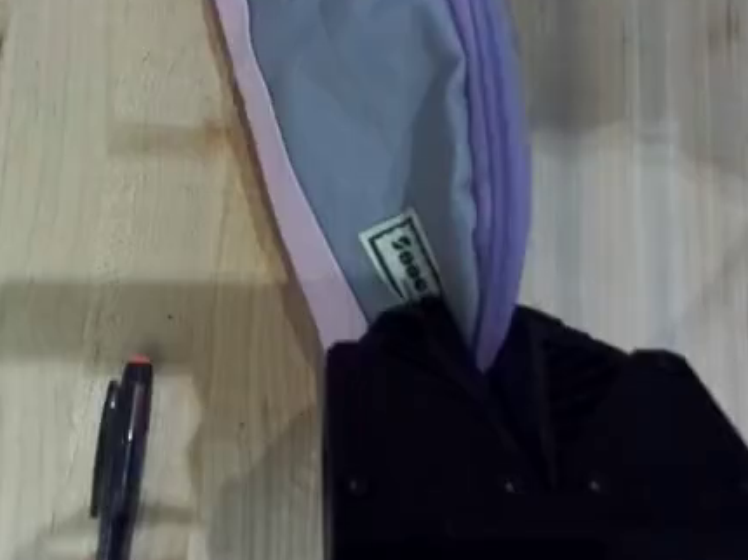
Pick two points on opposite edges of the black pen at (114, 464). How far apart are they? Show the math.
Physical size: about 1.6 cm
Opposite edges: (96, 462), (142, 468)
Apparent size = sqrt((142 - 96)^2 + (468 - 462)^2) = 46 px
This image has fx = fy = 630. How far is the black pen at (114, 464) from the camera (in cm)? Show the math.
Depth = focal length * physical size / apparent size = 630 * 1.6 / 46 = 21.9 cm
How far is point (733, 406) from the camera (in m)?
0.288
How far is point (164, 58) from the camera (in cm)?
25.4
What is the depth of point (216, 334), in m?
0.242
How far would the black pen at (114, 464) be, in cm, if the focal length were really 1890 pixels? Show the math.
Depth = focal length * physical size / apparent size = 1890 * 1.6 / 46 = 65.7 cm
